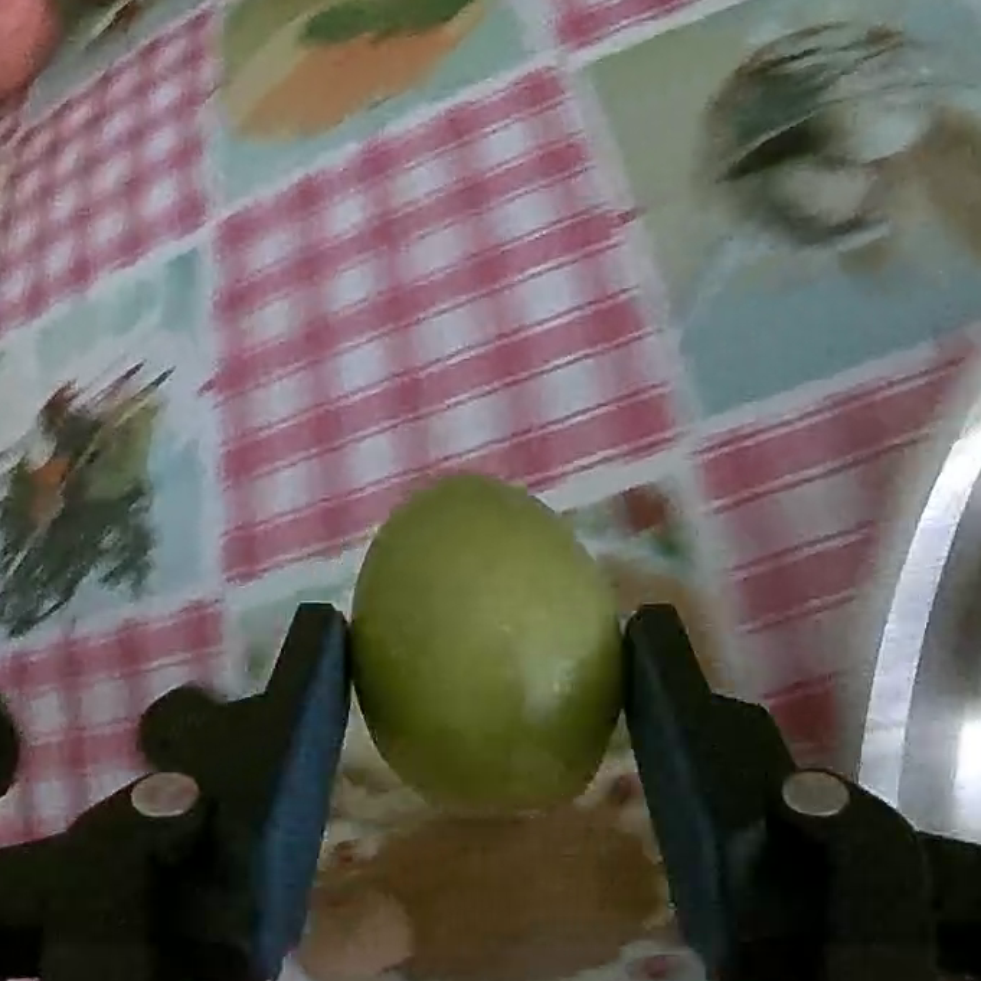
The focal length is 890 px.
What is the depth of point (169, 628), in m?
0.222
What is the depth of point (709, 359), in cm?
18.9
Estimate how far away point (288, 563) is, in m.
0.214
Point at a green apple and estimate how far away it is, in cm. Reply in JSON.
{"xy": [489, 656], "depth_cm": 10.5}
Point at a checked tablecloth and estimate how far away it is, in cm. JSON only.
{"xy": [440, 278], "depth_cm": 22.8}
